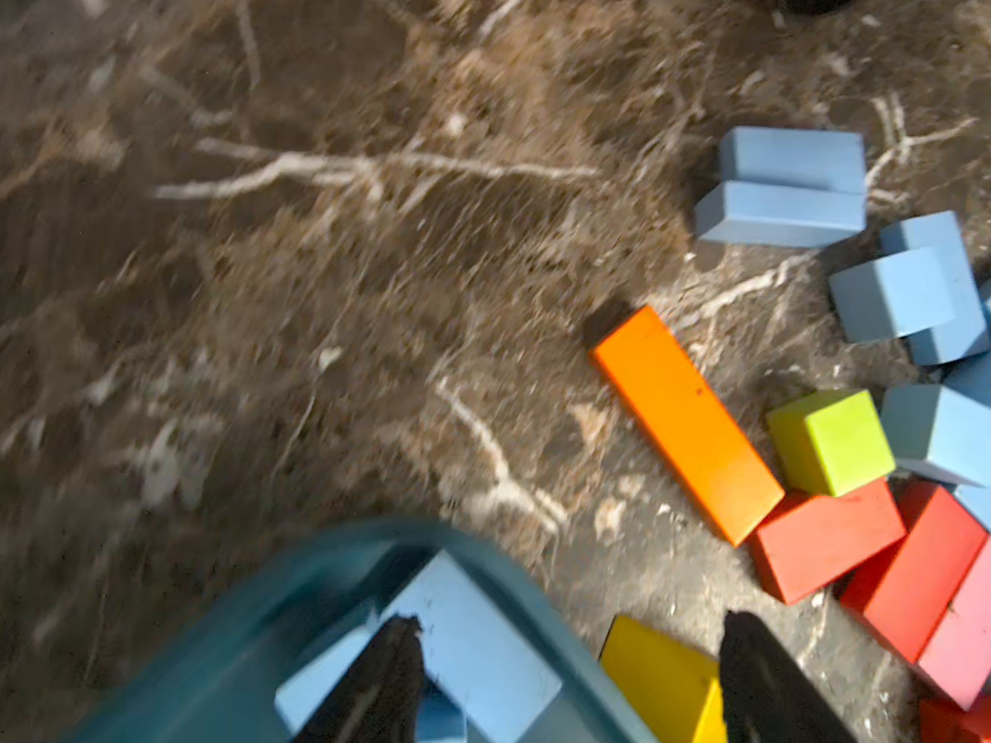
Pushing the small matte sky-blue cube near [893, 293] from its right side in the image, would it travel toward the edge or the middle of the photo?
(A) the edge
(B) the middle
B
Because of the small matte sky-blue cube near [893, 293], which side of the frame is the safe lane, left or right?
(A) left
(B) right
A
